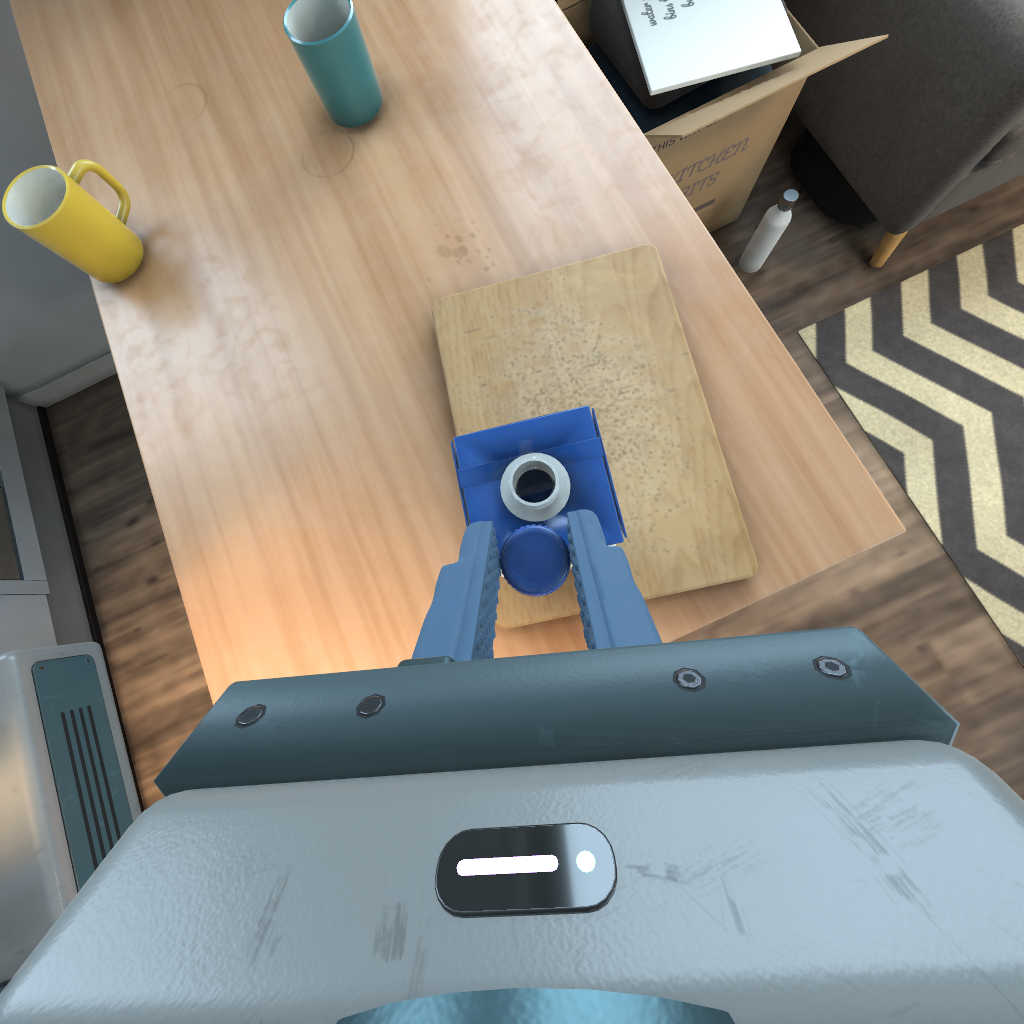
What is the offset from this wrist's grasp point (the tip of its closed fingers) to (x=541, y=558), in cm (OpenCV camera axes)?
(0.3, 0.7, -0.5)

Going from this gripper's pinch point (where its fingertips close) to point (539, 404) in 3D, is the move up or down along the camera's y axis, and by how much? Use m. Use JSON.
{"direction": "up", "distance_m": 0.120}

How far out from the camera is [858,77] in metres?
1.090

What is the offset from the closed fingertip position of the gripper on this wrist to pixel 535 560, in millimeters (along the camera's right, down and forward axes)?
(1, 7, -5)

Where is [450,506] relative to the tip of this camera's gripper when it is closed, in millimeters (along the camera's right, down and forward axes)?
(-72, -16, 291)

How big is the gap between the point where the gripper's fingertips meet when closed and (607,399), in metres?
0.310

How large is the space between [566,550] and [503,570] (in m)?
0.024

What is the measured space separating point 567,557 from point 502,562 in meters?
0.024

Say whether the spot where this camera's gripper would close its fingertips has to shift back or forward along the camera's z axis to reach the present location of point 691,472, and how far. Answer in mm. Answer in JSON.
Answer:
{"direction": "forward", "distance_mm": 250}

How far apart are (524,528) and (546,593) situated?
25mm

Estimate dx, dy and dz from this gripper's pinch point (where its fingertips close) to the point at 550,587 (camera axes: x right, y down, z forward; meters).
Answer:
(0.006, 0.017, -0.008)

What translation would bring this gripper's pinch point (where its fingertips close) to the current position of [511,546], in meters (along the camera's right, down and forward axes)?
(-0.008, 0.002, -0.004)

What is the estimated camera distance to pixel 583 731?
60 mm

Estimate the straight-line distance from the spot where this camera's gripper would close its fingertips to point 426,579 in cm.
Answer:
30.2

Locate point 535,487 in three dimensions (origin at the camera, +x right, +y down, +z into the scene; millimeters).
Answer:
(15, -16, 282)

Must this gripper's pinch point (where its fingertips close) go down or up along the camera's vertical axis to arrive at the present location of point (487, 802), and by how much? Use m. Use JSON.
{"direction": "down", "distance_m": 0.025}

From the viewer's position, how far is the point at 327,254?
523mm

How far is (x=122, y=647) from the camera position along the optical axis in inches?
55.86

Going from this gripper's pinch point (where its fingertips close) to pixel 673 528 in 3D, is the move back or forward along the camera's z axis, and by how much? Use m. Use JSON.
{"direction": "forward", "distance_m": 0.242}

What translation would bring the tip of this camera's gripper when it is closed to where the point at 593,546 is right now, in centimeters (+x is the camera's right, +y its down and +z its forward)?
(1.7, 0.0, -3.3)
